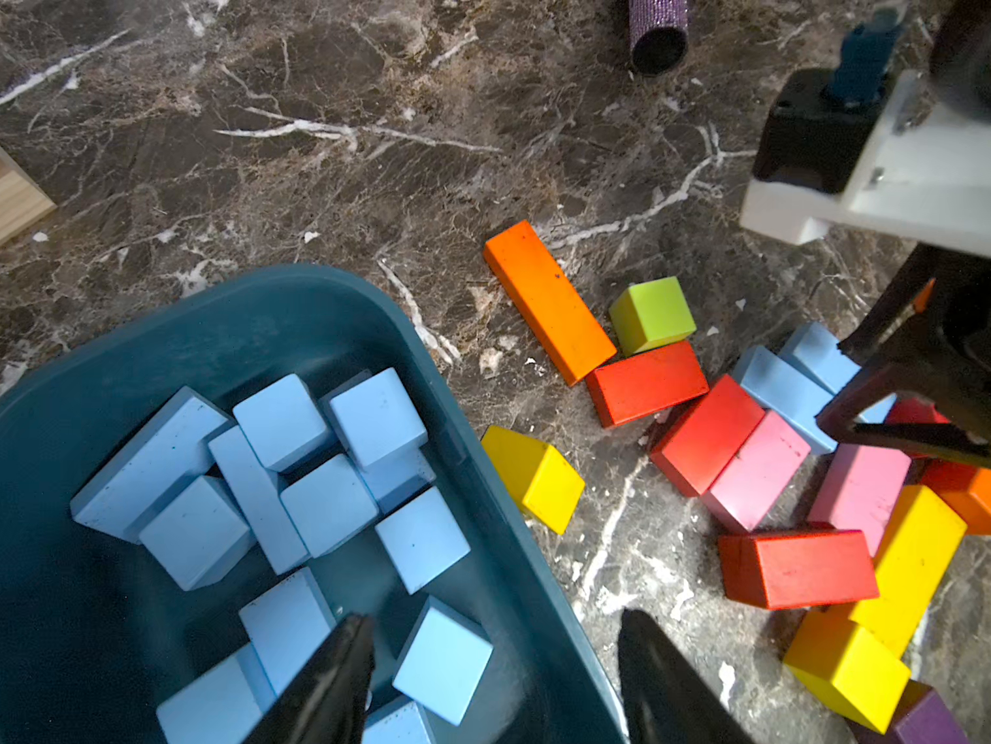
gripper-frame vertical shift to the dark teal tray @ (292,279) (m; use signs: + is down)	-0.043
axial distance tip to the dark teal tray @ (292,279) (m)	0.110
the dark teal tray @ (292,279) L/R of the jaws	left
